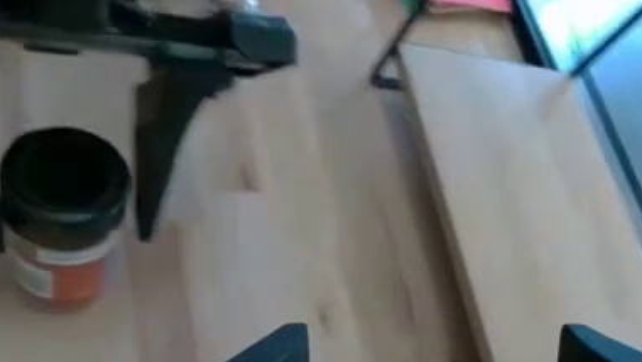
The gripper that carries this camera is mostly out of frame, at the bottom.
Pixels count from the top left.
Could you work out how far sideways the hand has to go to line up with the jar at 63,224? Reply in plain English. I need to move sideways to line up with the jar at 63,224, and the move is 132 millimetres left.
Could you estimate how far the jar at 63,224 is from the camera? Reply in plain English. In this image, the depth of the jar at 63,224 is roughly 206 millimetres.
